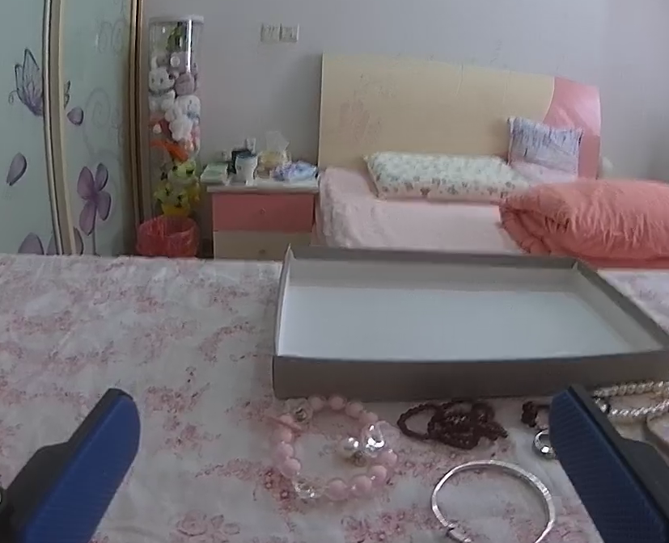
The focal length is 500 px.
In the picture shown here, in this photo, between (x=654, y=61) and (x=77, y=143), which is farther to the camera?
(x=654, y=61)

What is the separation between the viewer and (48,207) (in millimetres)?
1386

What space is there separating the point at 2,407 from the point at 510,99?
7.958ft

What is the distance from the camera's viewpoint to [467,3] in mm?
2101

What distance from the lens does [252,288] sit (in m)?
0.481

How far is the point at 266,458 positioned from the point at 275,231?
1852 mm

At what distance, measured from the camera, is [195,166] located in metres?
2.132

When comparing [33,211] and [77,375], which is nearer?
[77,375]

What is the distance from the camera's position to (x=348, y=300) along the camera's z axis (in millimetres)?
460

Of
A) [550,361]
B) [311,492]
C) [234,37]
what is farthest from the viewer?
[234,37]

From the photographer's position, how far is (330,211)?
182.4cm

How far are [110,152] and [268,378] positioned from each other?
1858 millimetres

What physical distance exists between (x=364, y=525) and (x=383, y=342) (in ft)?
0.608

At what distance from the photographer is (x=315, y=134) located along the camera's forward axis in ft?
7.537

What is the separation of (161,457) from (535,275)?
0.420 metres

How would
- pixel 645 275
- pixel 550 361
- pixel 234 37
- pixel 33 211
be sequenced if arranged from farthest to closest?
pixel 234 37
pixel 33 211
pixel 645 275
pixel 550 361

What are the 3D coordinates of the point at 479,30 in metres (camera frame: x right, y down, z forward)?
(0.705, -1.179, 2.155)

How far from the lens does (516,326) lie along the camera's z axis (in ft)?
1.406

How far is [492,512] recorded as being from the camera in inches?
9.26

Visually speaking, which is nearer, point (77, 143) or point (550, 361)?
point (550, 361)

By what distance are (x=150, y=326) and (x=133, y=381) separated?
8.2 cm

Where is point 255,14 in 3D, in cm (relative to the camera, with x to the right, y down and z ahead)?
(-37.2, -118.3, 205.4)

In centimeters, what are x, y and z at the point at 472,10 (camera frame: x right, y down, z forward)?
(66.5, -126.6, 211.5)
